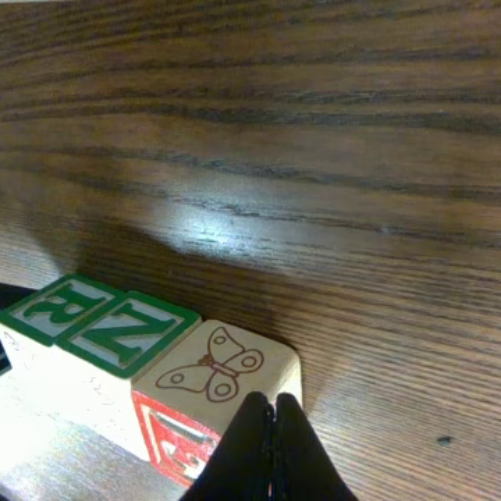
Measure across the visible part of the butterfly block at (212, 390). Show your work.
Physical span ≈ 4.0 cm
Edge pixels: (146, 441), (276, 343)
Span in pixels = √((276 − 146)² + (441 − 343)²) = 163 px
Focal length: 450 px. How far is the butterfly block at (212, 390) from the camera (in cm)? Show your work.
Distance from the camera = focal length × physical span ÷ span in pixels = 450 × 4.0 ÷ 163 = 11.0 cm
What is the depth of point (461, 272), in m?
0.083
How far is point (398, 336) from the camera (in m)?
0.097
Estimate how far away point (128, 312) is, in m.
0.131
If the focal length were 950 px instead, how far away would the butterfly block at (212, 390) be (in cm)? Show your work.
Distance from the camera = focal length × physical span ÷ span in pixels = 950 × 4.0 ÷ 163 = 23.3 cm
